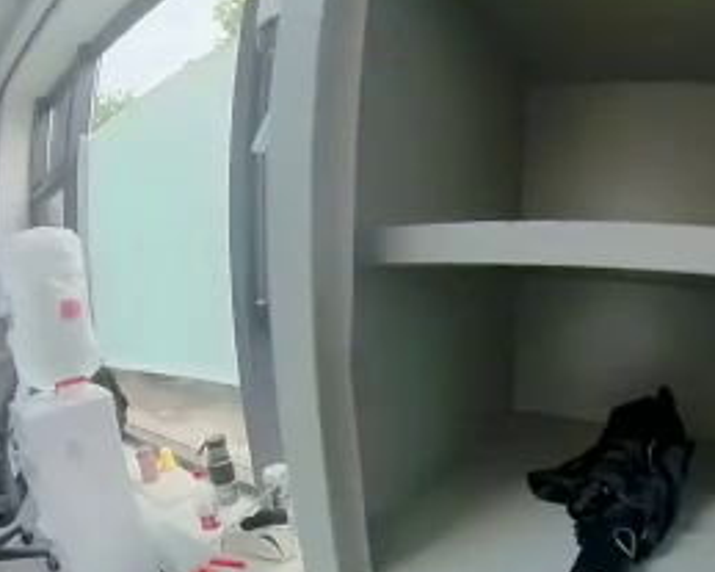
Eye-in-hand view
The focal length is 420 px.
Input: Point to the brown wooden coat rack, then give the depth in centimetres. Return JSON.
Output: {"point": null, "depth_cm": null}
